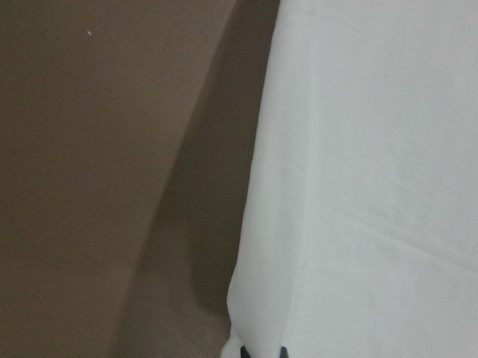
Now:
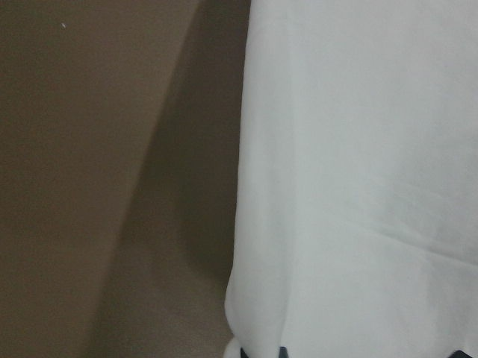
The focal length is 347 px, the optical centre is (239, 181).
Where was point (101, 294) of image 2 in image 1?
[121, 324]
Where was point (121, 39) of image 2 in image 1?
[149, 48]
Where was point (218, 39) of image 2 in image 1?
[252, 49]
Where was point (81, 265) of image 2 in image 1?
[101, 293]
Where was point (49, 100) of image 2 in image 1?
[70, 113]
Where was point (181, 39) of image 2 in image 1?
[213, 47]
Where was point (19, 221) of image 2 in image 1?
[34, 246]
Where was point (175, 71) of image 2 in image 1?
[206, 82]
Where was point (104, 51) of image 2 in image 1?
[131, 60]
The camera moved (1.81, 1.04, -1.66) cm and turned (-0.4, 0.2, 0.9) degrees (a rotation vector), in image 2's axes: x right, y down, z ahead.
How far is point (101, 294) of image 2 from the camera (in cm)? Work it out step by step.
In image 1: (121, 324)
Lens distortion: small
With the camera's turn undone = (121, 324) rotated by (0.4, -0.2, -0.9) degrees = (122, 323)
Parallax in y = 323 − 294 = 29 px
Pixels from centre = 323 − 181 = 142 px
Depth = (focal length × move down − pixels from centre × move ahead) / parallax = (347 × 1.04 − 142 × (-1.66)) / 29 = (360.88 − (-235.72)) / 29 = 596.6 / 29 = 20.6 cm
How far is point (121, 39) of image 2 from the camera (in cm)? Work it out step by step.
In image 1: (149, 48)
Lens distortion: small
With the camera's turn undone = (149, 48) rotated by (0.4, -0.2, -0.9) degrees = (145, 47)
Parallax in x = 145 − 121 = 24 px
Pixels from centre = 145 − 239 = -94 px
Depth = (focal length × move right − pixels from centre × move ahead) / parallax = (347 × 1.81 − (-94) × (-1.66)) / 24 = (628.07 − 156.04) / 24 = 472.03 / 24 = 19.7 cm
